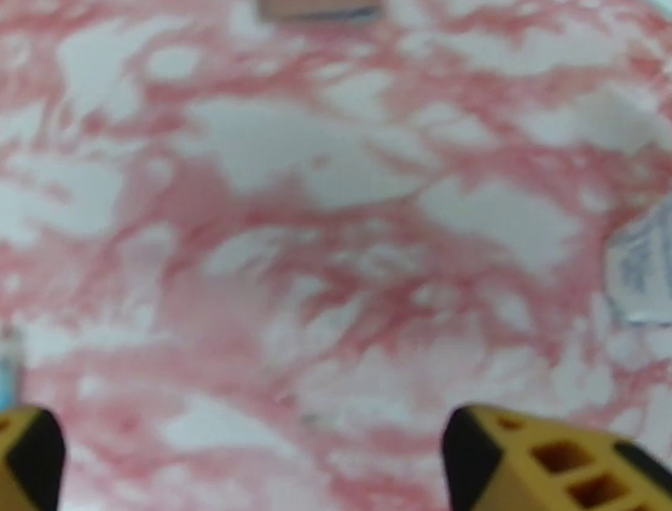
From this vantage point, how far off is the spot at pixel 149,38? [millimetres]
about 263 mm
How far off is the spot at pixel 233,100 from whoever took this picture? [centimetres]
about 27 cm
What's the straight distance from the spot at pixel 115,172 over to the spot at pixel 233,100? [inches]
about 3 in
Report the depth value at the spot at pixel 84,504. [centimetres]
about 21 cm
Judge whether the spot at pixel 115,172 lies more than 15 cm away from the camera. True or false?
true
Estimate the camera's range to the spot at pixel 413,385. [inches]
about 10 in
